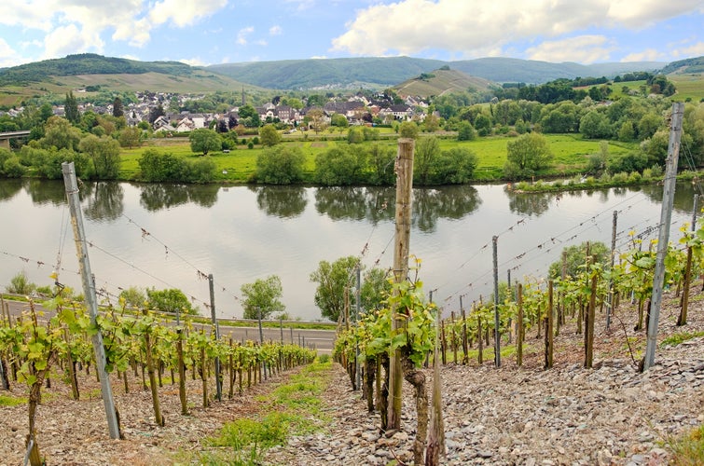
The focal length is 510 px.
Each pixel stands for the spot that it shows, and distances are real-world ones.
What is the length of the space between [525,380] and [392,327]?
4.33m

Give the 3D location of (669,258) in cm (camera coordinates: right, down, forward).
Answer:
(561, 45, 904)

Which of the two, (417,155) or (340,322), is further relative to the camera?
(417,155)

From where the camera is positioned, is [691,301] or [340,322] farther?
[340,322]

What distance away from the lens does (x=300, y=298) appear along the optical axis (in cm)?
3934

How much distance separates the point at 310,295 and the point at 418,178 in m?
40.3

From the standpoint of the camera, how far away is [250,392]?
53.5ft

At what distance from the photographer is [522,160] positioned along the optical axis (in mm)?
76938

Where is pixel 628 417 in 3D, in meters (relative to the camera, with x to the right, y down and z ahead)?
(3.76, 2.50, 6.93)

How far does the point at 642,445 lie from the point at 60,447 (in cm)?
812

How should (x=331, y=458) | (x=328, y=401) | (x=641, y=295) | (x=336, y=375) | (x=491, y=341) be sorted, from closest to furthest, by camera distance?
(x=331, y=458) → (x=641, y=295) → (x=328, y=401) → (x=336, y=375) → (x=491, y=341)

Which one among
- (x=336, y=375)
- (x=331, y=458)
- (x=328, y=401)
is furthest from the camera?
(x=336, y=375)

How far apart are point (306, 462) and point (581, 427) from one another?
13.3 ft

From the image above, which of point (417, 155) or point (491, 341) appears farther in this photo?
point (417, 155)

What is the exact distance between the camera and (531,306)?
1798 centimetres

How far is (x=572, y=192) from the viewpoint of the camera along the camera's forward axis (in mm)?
64688

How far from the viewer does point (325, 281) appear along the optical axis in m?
37.3

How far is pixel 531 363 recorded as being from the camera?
12273 mm

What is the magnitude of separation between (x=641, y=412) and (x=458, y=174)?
70322 millimetres

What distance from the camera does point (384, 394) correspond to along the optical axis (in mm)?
8828

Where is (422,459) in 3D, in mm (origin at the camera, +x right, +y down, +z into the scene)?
(948, 3026, 6836)

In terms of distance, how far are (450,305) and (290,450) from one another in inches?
1153

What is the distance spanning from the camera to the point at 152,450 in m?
8.06
